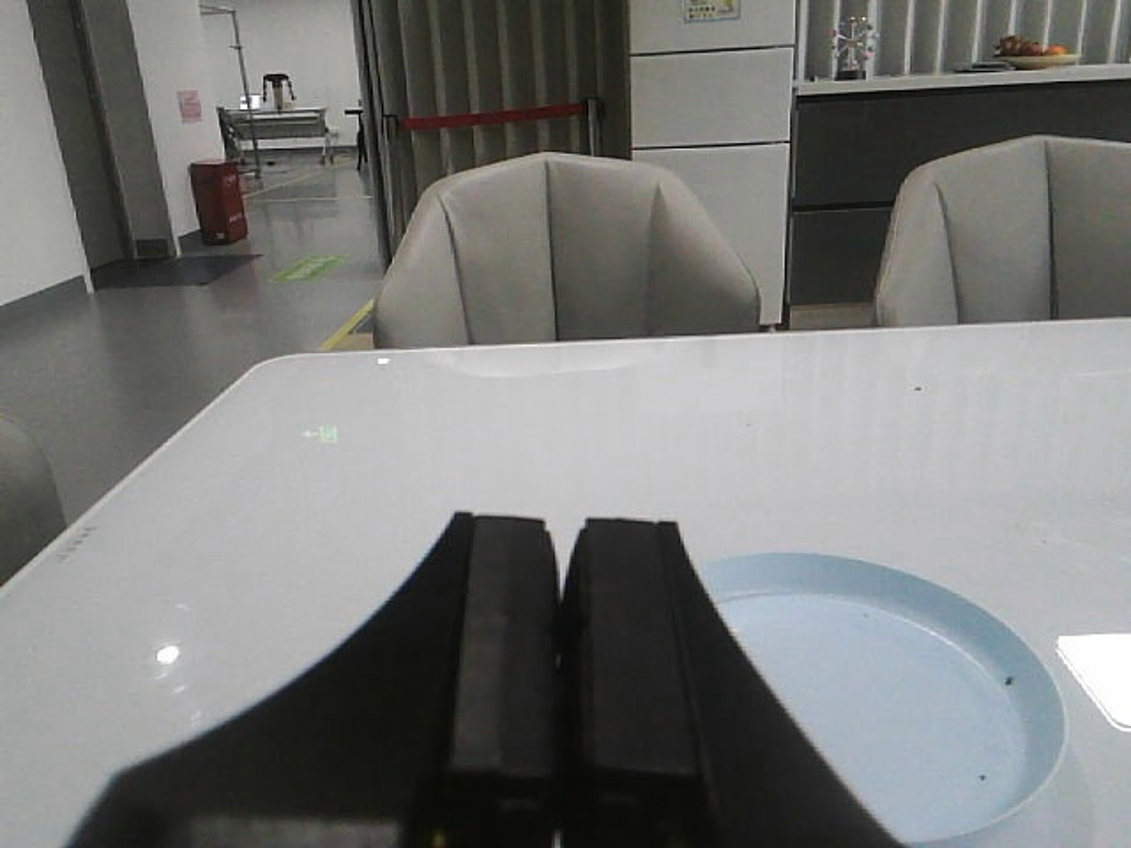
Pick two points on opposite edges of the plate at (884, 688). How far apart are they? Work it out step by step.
Actual size ≈ 15.6 cm
Edge pixels: (807, 555), (1015, 809)
Size in pixels = √((1015 − 807)² + (809 − 555)²) = 328 px
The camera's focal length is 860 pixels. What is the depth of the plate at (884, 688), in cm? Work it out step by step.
Depth = focal length × actual size ÷ size in pixels = 860 × 15.6 ÷ 328 = 40.9 cm
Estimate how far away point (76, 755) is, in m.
0.37
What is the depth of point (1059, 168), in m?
1.07
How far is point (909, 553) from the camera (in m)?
0.49
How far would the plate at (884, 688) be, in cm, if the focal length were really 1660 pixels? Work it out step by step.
Depth = focal length × actual size ÷ size in pixels = 1660 × 15.6 ÷ 328 = 79.0 cm
